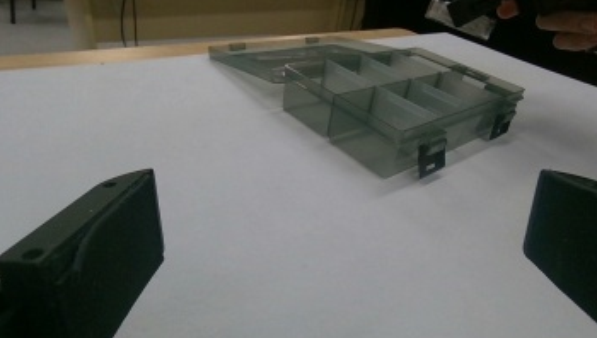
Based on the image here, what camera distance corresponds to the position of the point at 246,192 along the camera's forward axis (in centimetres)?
23.8

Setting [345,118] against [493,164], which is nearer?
[345,118]

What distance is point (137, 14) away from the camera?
1434 mm

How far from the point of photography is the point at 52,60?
0.41 m

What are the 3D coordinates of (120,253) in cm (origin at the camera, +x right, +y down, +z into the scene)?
(-3.5, 1.7, 7.3)

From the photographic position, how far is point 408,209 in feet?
0.80

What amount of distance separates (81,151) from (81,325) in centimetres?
22.4

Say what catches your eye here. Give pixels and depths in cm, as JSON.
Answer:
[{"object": "box", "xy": [394, 106], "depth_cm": 29.9}]

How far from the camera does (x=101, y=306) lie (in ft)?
0.22

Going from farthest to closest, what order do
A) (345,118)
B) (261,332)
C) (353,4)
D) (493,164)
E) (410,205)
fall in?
(353,4)
(493,164)
(345,118)
(410,205)
(261,332)

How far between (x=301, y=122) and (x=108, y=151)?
5.99 inches

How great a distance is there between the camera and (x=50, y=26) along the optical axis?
2.49m

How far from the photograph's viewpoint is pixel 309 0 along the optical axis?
5.949ft

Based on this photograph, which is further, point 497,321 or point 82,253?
point 497,321

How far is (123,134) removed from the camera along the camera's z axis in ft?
0.90

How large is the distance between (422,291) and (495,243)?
7.1 centimetres

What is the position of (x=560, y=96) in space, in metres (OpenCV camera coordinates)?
(0.342, -0.095, 0.478)

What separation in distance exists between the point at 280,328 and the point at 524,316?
12.5 centimetres
